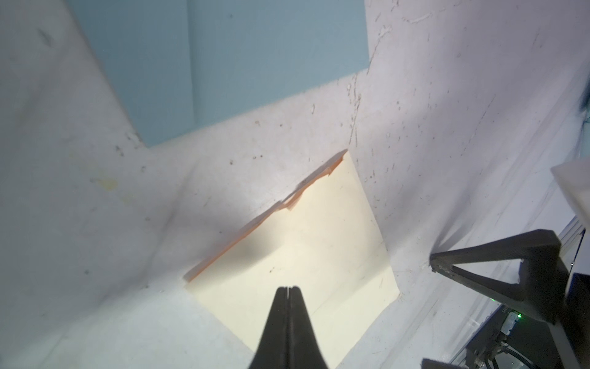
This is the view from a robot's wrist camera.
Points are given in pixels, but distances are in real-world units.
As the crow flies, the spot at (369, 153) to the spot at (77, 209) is 5.4 in.
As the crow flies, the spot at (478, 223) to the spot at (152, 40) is 11.8 in.
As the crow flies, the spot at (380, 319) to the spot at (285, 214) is 5.7 in.
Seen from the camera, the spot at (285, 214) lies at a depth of 4.4 in.
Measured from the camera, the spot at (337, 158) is 4.6 in away.
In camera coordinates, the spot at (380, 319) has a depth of 7.2 in.
